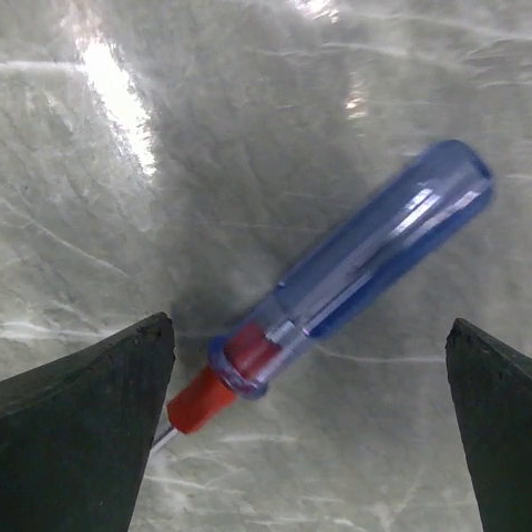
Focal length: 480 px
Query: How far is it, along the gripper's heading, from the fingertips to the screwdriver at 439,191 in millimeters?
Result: Approximately 16 millimetres.
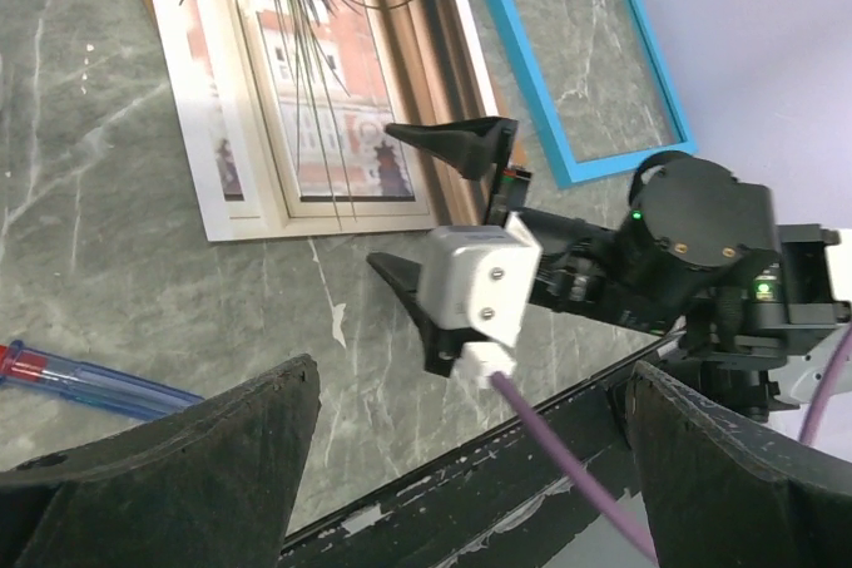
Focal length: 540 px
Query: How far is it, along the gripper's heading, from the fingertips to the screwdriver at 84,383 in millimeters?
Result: Approximately 59 millimetres.
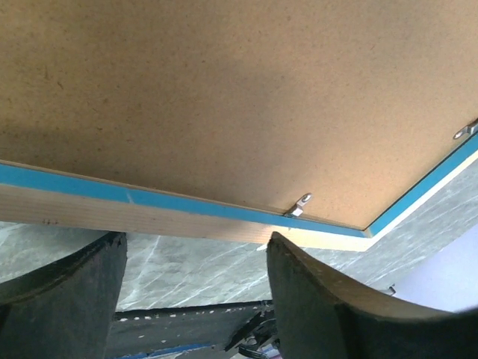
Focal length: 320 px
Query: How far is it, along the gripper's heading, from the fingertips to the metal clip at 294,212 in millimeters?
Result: Approximately 30 millimetres.
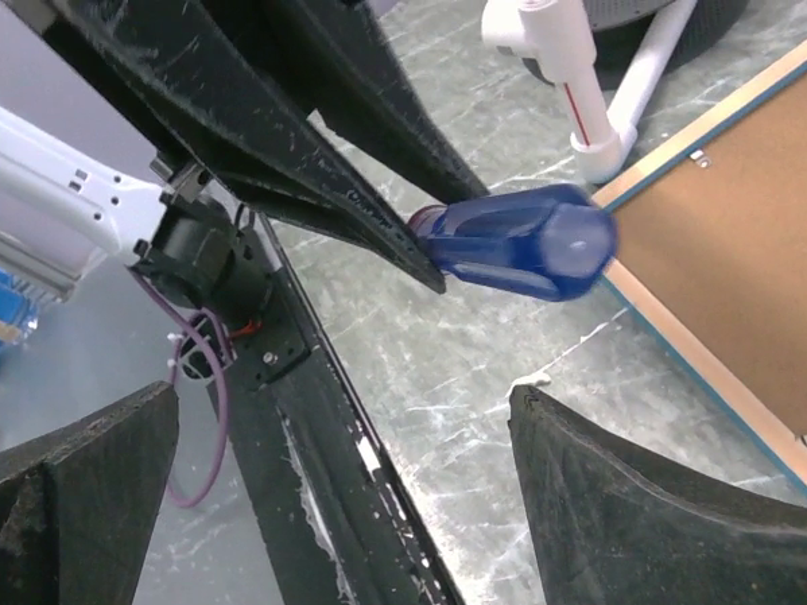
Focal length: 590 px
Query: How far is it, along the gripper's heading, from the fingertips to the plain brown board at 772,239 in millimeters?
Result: Approximately 202 millimetres.
